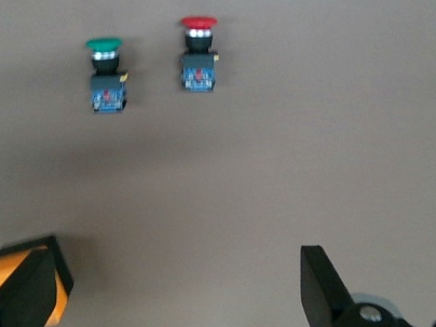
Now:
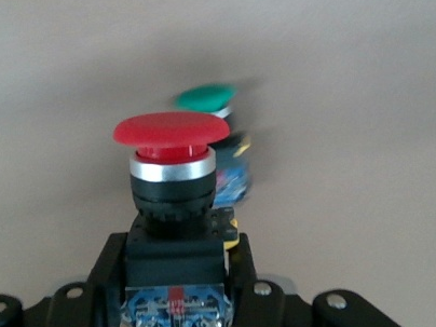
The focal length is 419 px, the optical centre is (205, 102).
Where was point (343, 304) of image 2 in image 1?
on the gripper
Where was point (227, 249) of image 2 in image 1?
on the gripper
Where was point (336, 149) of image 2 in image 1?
[183, 90]
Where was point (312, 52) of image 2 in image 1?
[174, 27]
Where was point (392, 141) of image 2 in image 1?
[217, 90]
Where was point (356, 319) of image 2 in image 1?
on the gripper
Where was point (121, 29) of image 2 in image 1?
out of view
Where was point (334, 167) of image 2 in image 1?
[181, 102]
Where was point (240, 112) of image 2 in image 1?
[125, 59]
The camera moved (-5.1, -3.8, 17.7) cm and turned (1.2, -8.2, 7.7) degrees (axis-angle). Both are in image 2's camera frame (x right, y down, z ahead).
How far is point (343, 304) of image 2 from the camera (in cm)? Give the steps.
Same point in image 1: it moves with the camera, so can't triangulate
Depth by eye ≈ 10.5 cm
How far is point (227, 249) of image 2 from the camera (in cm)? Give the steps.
Same point in image 1: it moves with the camera, so can't triangulate
Depth by eye ≈ 14.5 cm
